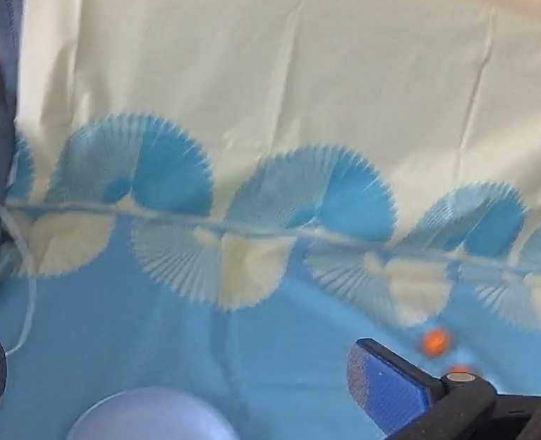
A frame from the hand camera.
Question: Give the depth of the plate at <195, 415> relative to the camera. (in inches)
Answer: about 22.3in

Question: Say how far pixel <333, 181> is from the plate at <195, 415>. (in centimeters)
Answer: about 41.4cm

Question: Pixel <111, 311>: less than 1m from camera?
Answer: yes

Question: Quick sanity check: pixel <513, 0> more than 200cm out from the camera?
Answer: no

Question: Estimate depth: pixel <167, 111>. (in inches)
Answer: about 29.0in

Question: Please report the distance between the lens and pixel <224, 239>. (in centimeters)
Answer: about 79.4cm

